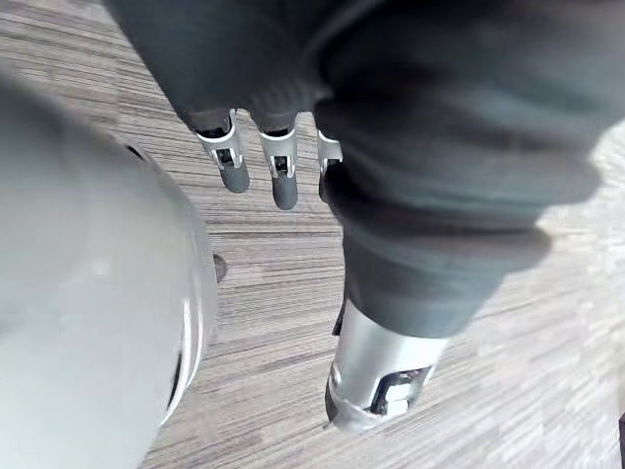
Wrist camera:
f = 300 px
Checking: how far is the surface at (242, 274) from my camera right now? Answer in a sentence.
The camera sees the surface at (242, 274) at a depth of 606 mm.
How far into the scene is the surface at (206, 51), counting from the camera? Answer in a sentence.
The camera is separated from the surface at (206, 51) by 62 mm.
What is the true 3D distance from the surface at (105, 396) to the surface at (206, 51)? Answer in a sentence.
The 3D distance between the surface at (105, 396) and the surface at (206, 51) comes to 110 mm.
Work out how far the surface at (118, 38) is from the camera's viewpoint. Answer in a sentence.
As far as I can tell, the surface at (118, 38) is 539 mm from the camera.
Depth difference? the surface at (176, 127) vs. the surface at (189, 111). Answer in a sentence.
From the camera, the surface at (176, 127) is more distant than the surface at (189, 111) by 478 mm.
